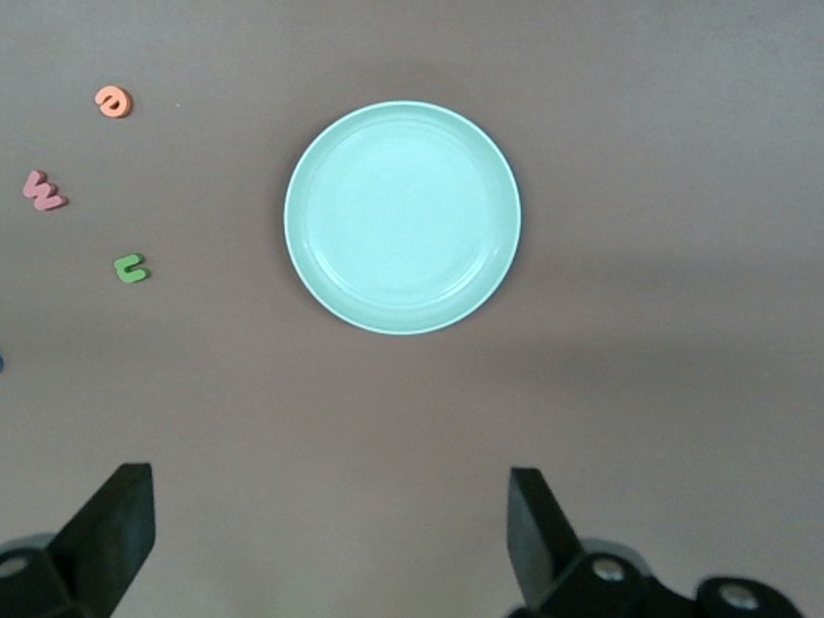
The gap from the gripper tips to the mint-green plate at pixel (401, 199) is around 37.7 cm.
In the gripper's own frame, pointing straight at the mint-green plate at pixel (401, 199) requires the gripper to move up.
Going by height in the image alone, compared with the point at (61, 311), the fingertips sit lower.
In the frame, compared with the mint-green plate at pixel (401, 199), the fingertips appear lower.
